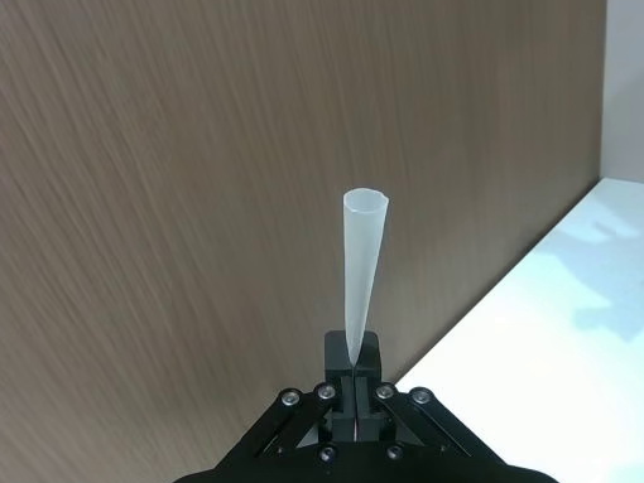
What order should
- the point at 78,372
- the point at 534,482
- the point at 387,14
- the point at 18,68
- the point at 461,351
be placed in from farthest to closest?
the point at 461,351 > the point at 387,14 > the point at 78,372 > the point at 18,68 > the point at 534,482

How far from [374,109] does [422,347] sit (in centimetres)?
24.0

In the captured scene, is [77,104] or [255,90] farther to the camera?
[255,90]

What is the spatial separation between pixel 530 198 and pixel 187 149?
414 millimetres

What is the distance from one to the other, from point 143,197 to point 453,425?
0.190m

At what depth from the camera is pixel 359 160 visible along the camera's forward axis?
1.170 feet

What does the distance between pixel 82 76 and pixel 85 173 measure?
0.045 meters

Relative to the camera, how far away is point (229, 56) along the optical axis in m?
0.271

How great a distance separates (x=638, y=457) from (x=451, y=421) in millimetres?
288

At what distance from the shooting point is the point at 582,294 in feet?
1.636

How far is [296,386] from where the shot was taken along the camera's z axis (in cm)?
37.5

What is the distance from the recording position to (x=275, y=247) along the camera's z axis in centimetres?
32.7

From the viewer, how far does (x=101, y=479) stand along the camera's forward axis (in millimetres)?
285

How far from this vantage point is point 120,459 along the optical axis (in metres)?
0.290

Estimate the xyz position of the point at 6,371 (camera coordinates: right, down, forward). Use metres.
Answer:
(-0.150, 0.062, 0.237)

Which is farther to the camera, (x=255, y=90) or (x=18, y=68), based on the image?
(x=255, y=90)

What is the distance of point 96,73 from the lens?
0.756ft

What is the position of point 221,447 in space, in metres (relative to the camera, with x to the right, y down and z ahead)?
(-0.068, 0.140, 0.339)

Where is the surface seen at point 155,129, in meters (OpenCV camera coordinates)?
(-0.085, -0.058, 0.255)

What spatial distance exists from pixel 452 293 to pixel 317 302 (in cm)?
18.1

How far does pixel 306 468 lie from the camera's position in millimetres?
132

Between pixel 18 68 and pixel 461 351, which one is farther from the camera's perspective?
pixel 461 351

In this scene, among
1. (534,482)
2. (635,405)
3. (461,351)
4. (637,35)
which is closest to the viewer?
(534,482)
